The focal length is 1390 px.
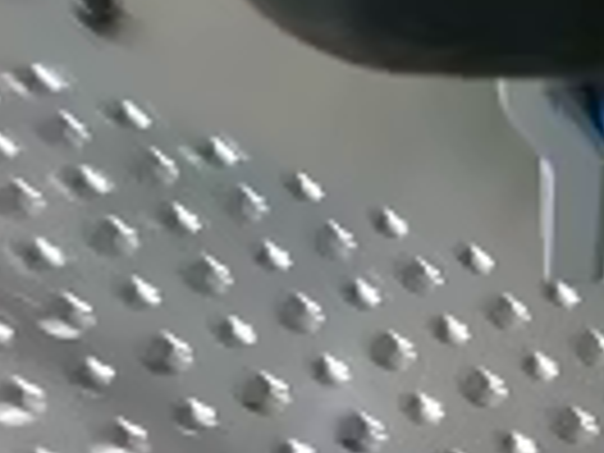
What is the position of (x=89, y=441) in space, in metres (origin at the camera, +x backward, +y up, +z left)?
(-0.263, -0.039, 0.038)

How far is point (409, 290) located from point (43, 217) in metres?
0.076

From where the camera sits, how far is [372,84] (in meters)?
0.325

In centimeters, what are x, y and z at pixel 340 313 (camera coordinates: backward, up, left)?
(-28.7, -1.8, -0.8)

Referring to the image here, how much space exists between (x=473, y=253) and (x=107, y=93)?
3.42 inches

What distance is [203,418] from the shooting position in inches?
10.68

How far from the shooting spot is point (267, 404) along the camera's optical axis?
275 millimetres

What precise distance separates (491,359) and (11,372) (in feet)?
0.307

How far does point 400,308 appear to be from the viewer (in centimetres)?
28.9

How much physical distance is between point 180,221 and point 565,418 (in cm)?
9.0

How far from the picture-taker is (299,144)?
0.311 m

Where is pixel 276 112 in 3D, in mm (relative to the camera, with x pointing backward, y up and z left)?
(-315, 26, 6)

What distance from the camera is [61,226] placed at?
0.944 feet

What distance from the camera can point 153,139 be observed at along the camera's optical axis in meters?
0.304

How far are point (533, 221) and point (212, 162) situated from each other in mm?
72

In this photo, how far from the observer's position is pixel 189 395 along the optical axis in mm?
271

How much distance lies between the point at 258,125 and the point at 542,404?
3.47 inches

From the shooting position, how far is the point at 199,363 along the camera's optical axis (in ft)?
0.903
